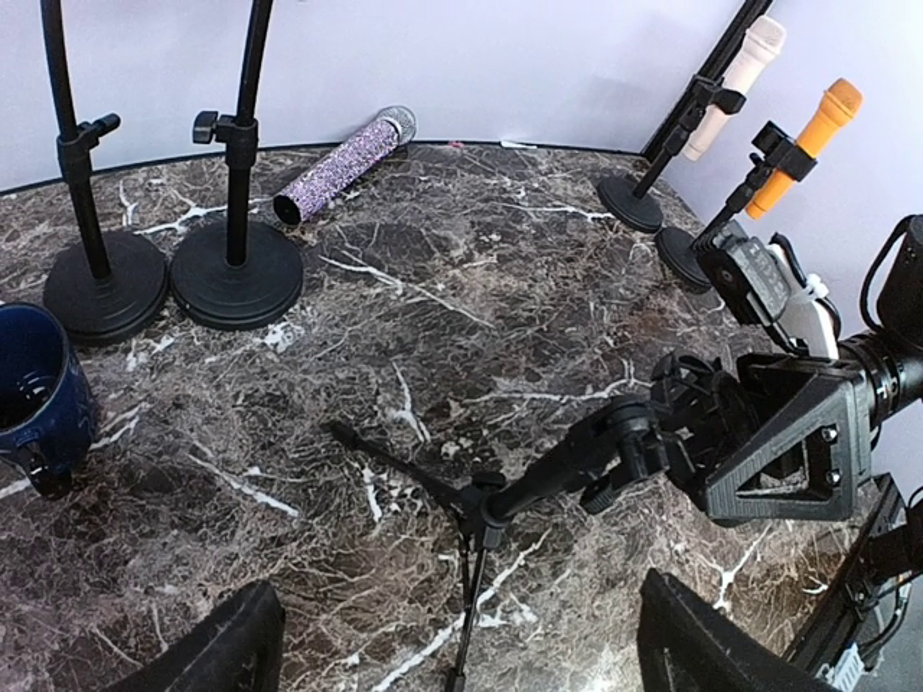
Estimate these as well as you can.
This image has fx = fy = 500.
The approach depth from the fingertips to the dark blue mug is about 11.0 centimetres.
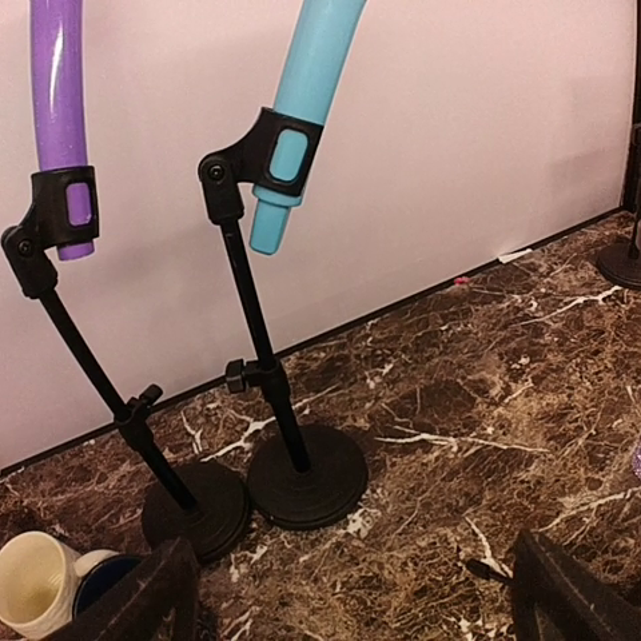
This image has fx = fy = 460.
The approach depth from the fingertips to the cream mug is about 11.8 centimetres.
